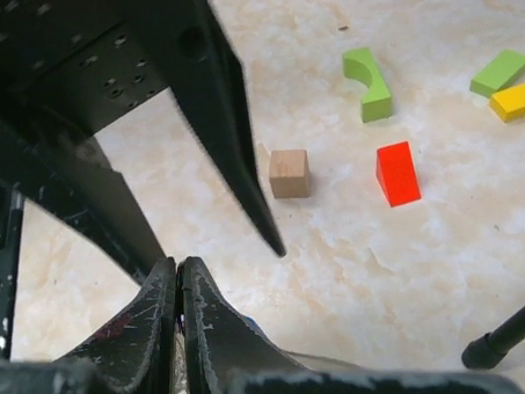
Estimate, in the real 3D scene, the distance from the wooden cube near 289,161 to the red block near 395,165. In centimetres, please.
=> Best guess: 8.4 cm.
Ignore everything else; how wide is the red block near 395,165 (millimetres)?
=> It's about 29 mm across.
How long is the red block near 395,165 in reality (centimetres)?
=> It's 4.8 cm long.
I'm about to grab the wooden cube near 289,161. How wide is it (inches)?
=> I'd estimate 1.3 in.
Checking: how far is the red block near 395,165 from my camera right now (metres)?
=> Maybe 0.399 m.
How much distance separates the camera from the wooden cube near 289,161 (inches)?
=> About 16.6 in.
